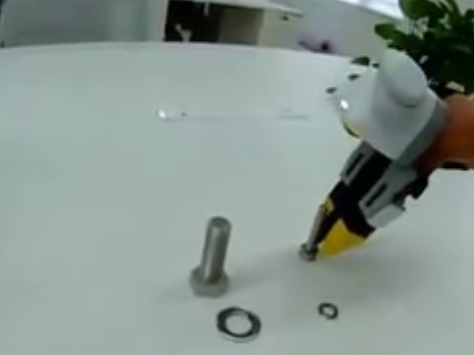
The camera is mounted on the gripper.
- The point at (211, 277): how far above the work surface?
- 0.7 inches
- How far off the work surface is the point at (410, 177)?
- 5.0 inches
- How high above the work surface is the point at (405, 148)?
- 6.1 inches
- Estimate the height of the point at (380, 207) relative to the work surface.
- 3.6 inches
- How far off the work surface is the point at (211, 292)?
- 0.0 inches
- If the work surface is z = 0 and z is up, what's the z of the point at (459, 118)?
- 7.5 inches
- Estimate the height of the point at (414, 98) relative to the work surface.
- 7.8 inches
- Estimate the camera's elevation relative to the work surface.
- 10.1 inches
